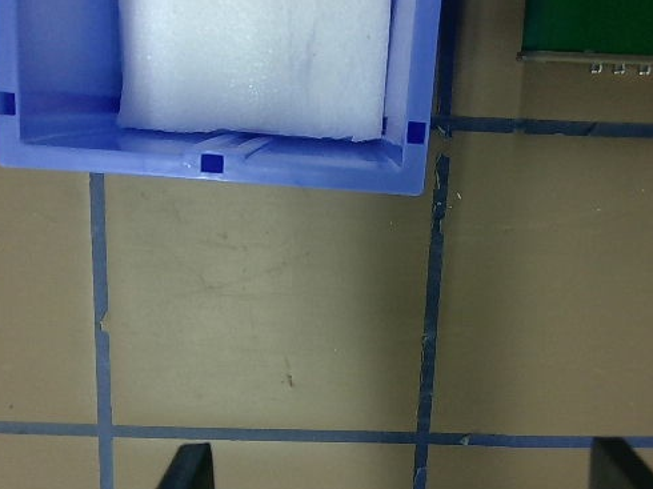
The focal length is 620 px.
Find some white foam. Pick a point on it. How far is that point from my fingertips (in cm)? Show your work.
Where the fingertips would meet: at (396, 455), depth ≈ 16.0 cm
White foam: at (255, 12), depth ≈ 37.8 cm
Forward = object depth - fingertip depth = 37.8 - 16.0 = 21.8 cm
Right of the fingertips ≈ -7.0 cm
Down from the fingertips ≈ -19.3 cm
Total distance = √(forward² + right² + down²) = √(21.8² + (-7.0)² + (-19.3)²) = 29.9 cm
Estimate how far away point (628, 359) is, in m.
0.47
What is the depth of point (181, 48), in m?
0.38
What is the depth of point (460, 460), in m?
0.48
